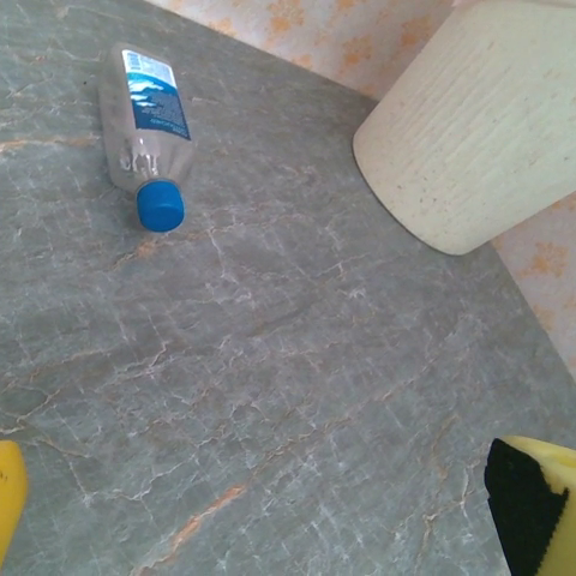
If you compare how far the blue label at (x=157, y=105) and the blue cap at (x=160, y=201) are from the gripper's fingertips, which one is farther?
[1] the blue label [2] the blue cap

[1] the blue label

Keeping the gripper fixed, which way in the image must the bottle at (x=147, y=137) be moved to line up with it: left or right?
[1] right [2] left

[1] right

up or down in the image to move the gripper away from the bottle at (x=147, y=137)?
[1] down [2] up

[1] down

